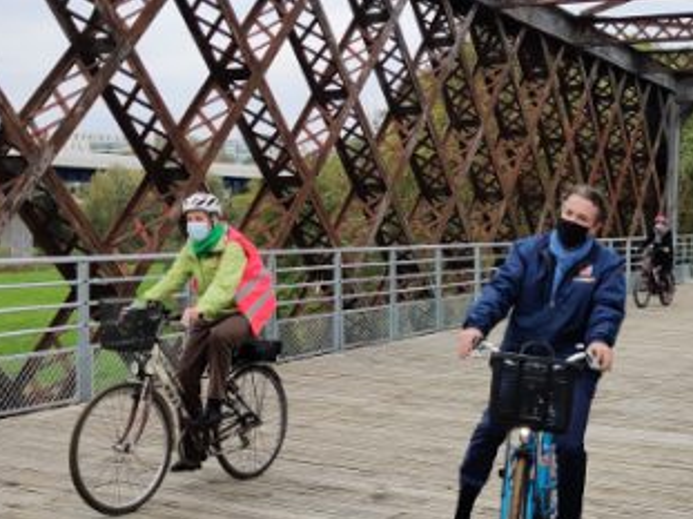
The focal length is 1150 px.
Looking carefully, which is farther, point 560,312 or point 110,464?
point 110,464

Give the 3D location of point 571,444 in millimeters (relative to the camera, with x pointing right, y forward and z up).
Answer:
(935, 4725, -768)

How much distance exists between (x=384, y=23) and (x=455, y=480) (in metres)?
11.1

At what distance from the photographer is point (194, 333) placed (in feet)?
20.6

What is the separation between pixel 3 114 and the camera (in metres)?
10.5

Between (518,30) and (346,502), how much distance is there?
56.4ft

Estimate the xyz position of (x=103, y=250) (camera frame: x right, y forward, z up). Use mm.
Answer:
(-2477, 11863, 91)

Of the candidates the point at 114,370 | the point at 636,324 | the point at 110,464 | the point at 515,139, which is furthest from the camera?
the point at 515,139

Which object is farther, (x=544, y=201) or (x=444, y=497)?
(x=544, y=201)

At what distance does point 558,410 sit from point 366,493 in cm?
236

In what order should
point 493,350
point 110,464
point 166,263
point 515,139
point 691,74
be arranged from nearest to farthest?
point 493,350 → point 110,464 → point 166,263 → point 515,139 → point 691,74

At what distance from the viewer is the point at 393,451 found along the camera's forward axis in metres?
7.54

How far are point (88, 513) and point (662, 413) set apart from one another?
16.5 feet

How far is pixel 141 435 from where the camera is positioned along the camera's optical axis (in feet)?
19.4

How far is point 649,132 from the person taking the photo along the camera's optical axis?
3086cm

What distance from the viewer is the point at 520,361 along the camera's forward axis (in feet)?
14.1

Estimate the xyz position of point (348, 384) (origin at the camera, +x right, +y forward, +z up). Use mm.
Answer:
(25, 10652, -1157)

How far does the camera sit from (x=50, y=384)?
9.41 metres

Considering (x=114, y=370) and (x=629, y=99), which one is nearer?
(x=114, y=370)

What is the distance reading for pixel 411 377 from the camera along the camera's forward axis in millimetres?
11173

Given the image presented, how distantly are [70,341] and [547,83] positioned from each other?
1048cm

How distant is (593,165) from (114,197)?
35.7 meters

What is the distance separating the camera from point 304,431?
8250mm
